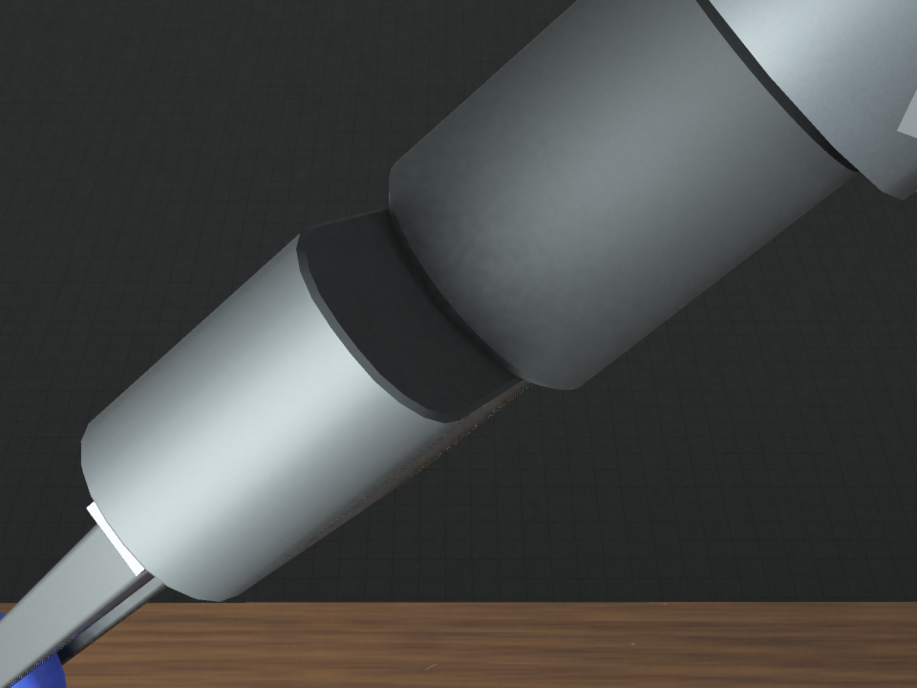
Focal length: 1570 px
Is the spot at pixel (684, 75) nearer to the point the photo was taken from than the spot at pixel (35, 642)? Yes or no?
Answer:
Yes.
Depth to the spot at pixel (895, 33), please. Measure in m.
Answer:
About 0.25 metres.
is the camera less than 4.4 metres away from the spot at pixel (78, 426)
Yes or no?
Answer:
Yes.
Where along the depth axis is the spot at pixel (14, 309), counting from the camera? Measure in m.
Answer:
2.63 metres or so.
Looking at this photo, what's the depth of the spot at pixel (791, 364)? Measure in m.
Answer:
Close to 2.52 metres.
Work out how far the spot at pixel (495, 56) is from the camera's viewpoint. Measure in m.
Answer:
Depth: 3.35 metres.
